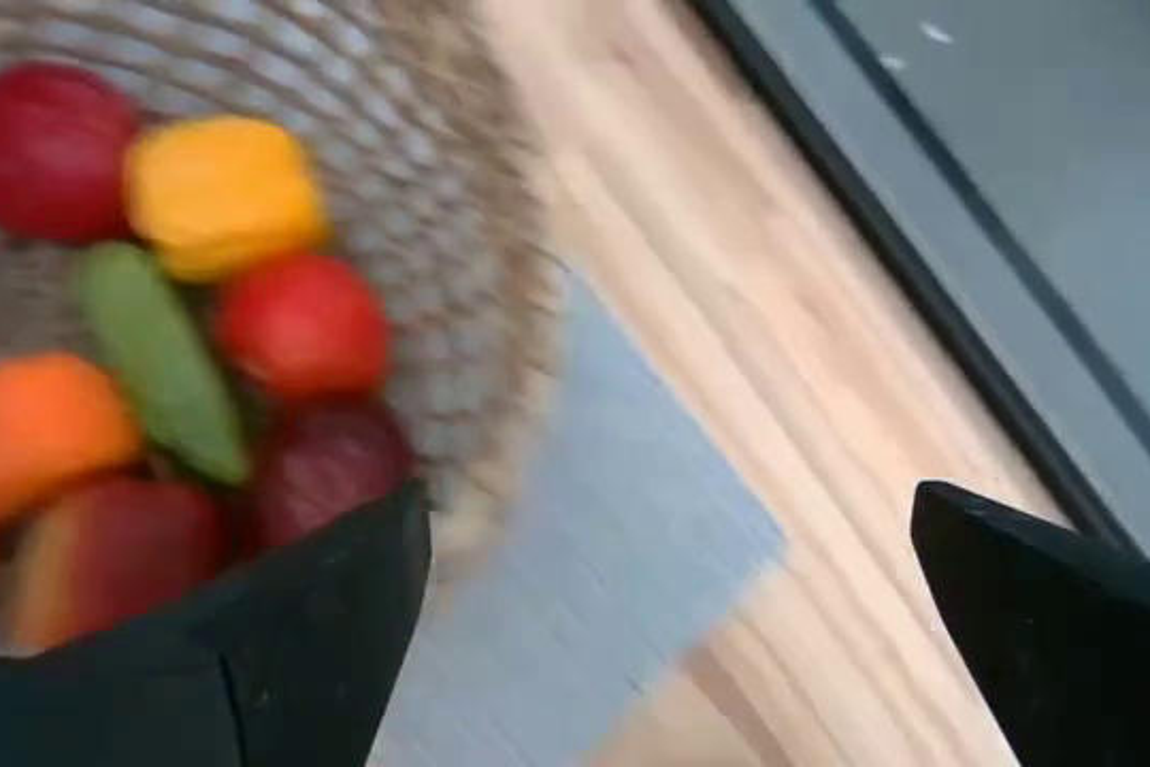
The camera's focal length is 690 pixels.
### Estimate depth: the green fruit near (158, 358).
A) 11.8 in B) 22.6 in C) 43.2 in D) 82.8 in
A

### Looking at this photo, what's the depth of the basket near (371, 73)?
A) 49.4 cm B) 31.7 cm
B

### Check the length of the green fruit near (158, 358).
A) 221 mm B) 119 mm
B

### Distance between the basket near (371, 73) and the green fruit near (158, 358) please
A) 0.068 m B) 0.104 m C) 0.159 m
C

